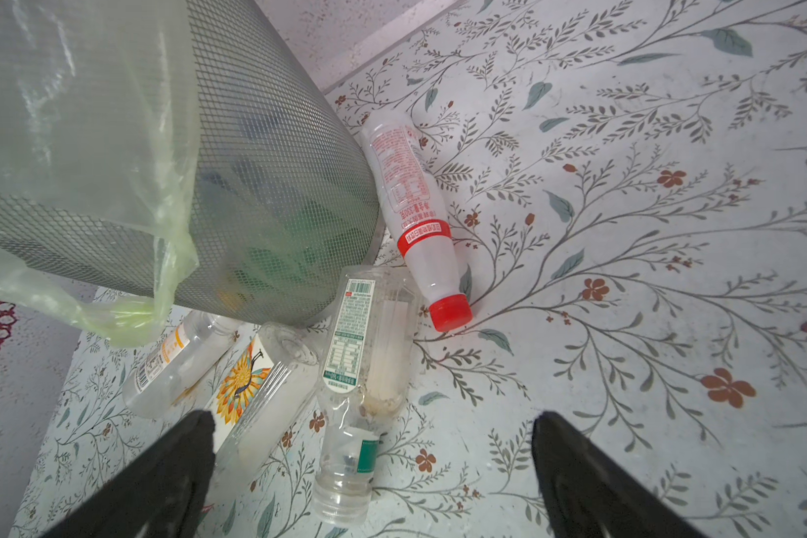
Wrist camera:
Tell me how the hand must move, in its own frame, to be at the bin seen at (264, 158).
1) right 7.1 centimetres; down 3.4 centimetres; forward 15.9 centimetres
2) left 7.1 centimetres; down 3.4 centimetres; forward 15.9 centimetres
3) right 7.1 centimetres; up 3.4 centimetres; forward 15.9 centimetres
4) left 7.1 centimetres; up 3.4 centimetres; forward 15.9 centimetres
4
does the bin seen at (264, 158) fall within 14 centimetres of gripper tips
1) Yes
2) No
2
